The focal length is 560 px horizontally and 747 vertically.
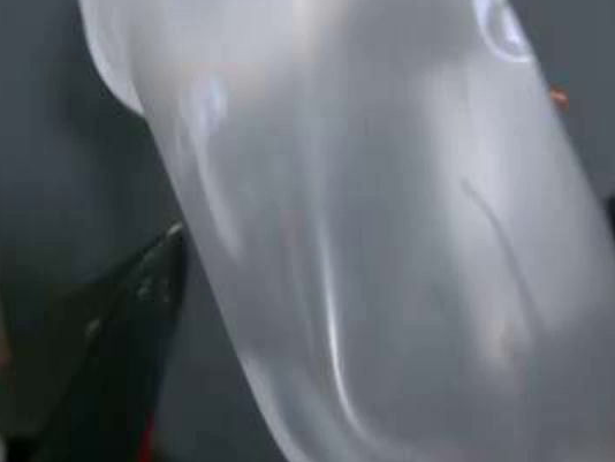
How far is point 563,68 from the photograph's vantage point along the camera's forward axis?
180 millimetres

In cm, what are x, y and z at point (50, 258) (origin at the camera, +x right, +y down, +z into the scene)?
(-7.3, 0.6, 16.5)

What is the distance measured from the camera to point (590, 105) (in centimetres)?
17.7

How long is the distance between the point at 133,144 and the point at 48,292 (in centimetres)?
4.0

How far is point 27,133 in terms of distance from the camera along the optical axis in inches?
6.91

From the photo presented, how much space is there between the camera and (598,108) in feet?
0.581

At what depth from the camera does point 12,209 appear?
0.169 meters

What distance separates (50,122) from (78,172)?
1.6 cm

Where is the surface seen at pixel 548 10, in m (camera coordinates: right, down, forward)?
(0.084, -0.058, 0.186)

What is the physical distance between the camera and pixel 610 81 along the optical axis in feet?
0.590

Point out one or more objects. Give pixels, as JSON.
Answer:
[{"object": "clear plastic cup", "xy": [370, 204]}]

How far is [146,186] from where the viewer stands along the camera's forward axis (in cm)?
17.2

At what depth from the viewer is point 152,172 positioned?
0.568 feet
